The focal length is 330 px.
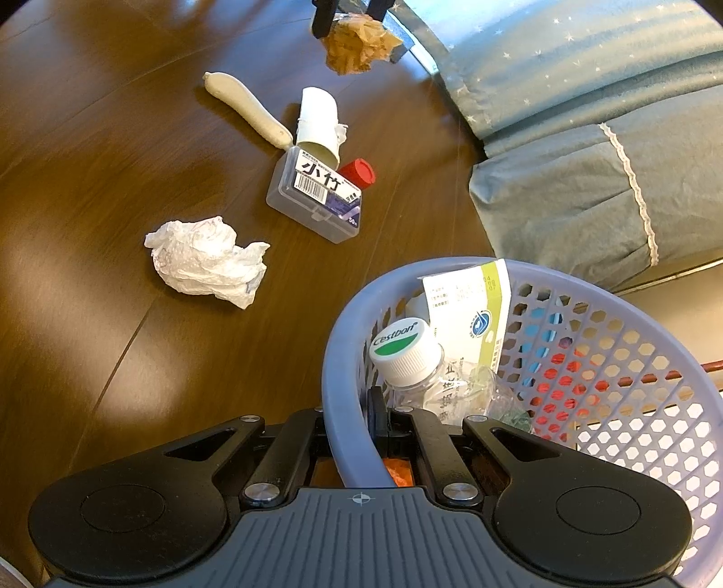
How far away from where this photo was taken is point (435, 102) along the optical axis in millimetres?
612

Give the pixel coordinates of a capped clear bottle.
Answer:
(401, 348)

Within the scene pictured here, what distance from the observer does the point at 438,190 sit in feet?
1.641

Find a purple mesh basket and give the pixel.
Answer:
(343, 343)

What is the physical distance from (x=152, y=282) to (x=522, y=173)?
2.077 feet

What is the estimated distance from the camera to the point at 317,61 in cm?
36.1

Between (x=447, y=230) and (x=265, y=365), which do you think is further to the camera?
(x=447, y=230)

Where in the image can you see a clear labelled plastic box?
[316, 194]

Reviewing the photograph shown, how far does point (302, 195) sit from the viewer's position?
0.810 ft

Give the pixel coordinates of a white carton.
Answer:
(470, 308)

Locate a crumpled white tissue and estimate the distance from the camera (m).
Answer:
[208, 265], 0.169 m

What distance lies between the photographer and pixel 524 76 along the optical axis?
0.527 meters

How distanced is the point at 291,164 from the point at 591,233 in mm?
562

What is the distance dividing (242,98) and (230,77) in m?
0.025

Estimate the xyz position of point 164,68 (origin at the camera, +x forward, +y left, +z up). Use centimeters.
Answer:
(20.0, 16.4, 22.0)

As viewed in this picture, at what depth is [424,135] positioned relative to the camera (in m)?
0.514

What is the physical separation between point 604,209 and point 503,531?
0.666 meters

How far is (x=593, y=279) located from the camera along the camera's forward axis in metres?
0.544

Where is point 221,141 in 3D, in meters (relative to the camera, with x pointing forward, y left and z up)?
(0.233, 0.104, 0.144)

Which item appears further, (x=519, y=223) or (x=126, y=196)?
(x=519, y=223)

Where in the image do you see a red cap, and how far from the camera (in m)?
[359,172], 0.293 m

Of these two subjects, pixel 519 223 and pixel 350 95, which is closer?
pixel 350 95

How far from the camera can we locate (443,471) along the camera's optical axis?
0.058 metres
